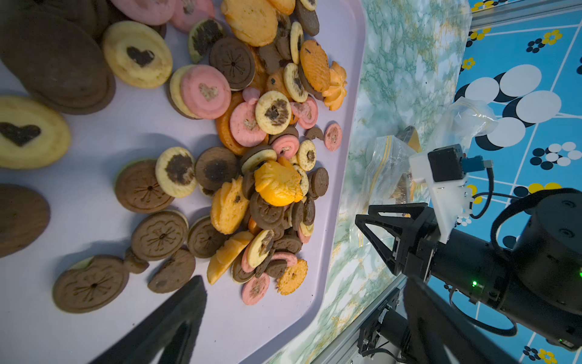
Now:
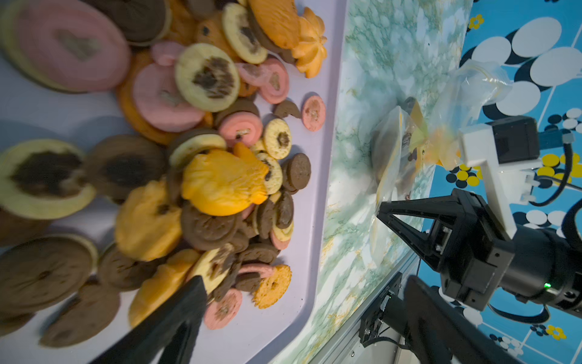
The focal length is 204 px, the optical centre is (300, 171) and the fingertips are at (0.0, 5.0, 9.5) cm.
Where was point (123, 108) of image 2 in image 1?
[219, 130]
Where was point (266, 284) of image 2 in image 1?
[288, 273]
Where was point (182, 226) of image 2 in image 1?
[248, 212]
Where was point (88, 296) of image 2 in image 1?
[179, 258]
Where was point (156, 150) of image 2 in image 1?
[234, 158]
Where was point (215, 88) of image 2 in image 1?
[277, 119]
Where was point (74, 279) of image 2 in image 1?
[177, 242]
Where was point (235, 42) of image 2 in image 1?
[291, 88]
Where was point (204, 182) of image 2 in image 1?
[271, 181]
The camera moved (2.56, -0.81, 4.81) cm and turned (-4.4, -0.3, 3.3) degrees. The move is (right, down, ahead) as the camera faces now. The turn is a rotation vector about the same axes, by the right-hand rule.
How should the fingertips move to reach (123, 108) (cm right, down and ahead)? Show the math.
In image 1: (219, 130)
Lens distortion: small
With the camera's turn undone = (219, 130) rotated by (4.4, 0.3, -3.3) degrees = (216, 118)
Shift in x = 216 - 123 = 93 px
Pixels from centre = 216 - 300 = -84 px
Depth = (focal length * move right - pixels from centre * move ahead) / shift = (204 * 2.56 - (-84) * 4.81) / 93 = (522.24 - (-404.04)) / 93 = 926.28 / 93 = 10.0 cm
Right of the camera ≈ -8.7 cm
Down from the camera ≈ -2.9 cm
From the fingertips = (right, down, depth) - fingertips = (-8.7, -2.9, 10.0) - (0.0, 5.0, 9.5) = (-8.7, -7.9, 0.5) cm
Between the fingers? no
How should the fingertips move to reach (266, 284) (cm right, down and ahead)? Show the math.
In image 1: (288, 273)
Lens distortion: small
With the camera's turn undone = (288, 273) rotated by (4.4, 0.3, -3.3) degrees = (295, 255)
Shift in x = 295 - 266 = 29 px
Pixels from centre = 295 - 300 = -5 px
Depth = (focal length * move right - pixels from centre * move ahead) / shift = (204 * 2.56 - (-5) * 4.81) / 29 = (522.24 - (-24.05)) / 29 = 546.29 / 29 = 18.8 cm
Right of the camera ≈ -3.1 cm
Down from the camera ≈ 9.8 cm
From the fingertips = (right, down, depth) - fingertips = (-3.1, 9.8, 18.8) - (0.0, 5.0, 9.5) = (-3.1, 4.8, 9.3) cm
Between the fingers? no
